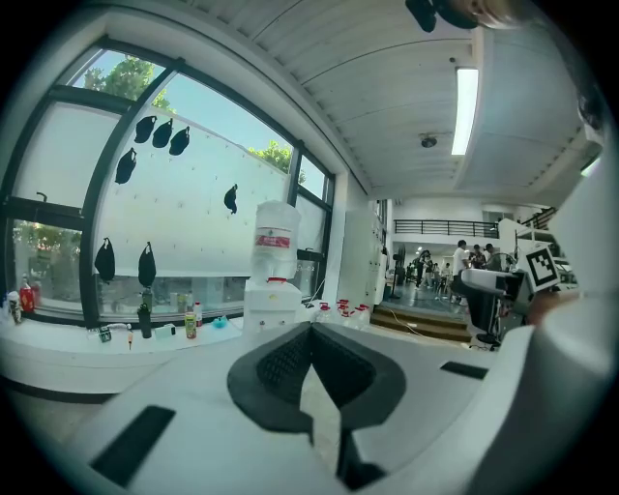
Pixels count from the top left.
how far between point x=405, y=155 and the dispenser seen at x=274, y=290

2.76 meters.

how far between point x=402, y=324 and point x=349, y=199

2.35 meters.

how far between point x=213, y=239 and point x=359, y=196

2.65 meters.

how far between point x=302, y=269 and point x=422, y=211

7.27 meters.

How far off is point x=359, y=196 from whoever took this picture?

2.77 meters.

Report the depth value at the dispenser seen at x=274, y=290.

0.74 meters.

